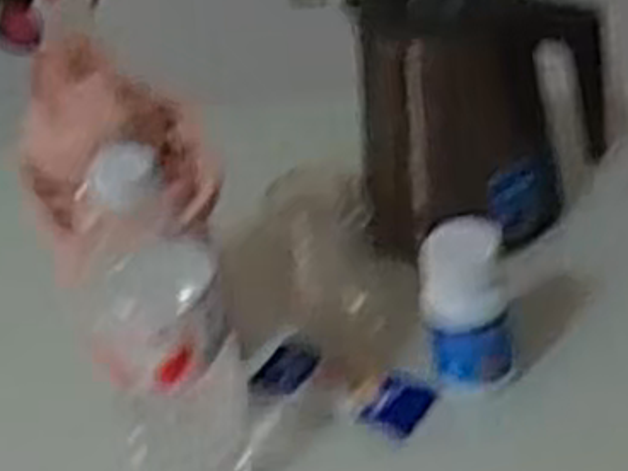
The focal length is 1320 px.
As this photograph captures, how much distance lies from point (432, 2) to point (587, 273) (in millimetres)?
226

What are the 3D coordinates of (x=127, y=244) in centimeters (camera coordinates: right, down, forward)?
(-9.5, 0.5, 70.7)

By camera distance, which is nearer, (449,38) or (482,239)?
(482,239)

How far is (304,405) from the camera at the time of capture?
2.710 ft

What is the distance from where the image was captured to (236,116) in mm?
921

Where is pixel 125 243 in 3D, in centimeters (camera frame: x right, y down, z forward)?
(-9.6, 0.4, 70.7)

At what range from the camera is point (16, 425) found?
94.7cm

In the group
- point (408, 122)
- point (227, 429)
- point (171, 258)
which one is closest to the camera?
point (171, 258)

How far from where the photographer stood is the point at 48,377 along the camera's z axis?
3.175ft

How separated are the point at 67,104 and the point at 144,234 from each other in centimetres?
10.3

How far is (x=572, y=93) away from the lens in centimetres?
87.8

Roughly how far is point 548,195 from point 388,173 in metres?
0.114

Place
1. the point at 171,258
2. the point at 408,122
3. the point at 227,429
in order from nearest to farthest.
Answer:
the point at 171,258, the point at 227,429, the point at 408,122

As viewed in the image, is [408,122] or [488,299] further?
[408,122]

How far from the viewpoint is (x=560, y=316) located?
948mm

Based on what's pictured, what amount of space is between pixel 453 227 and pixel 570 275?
20.4 cm

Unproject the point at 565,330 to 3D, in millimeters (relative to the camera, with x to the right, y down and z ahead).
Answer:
(184, 70, 953)

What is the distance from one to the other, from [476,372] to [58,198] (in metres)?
0.263

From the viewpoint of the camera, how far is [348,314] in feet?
2.855

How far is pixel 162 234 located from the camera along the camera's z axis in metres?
0.722

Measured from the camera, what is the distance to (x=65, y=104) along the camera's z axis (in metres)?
0.769

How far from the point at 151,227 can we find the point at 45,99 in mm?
111

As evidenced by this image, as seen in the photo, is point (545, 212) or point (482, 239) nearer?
point (482, 239)
